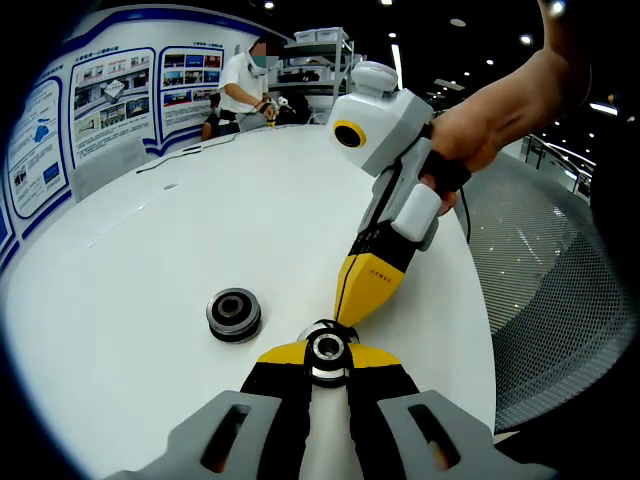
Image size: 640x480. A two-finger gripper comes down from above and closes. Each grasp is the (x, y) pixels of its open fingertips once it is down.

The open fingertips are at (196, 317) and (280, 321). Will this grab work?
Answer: Yes

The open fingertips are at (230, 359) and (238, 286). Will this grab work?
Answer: Yes

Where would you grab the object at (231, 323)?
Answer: [[199, 334], [271, 303]]

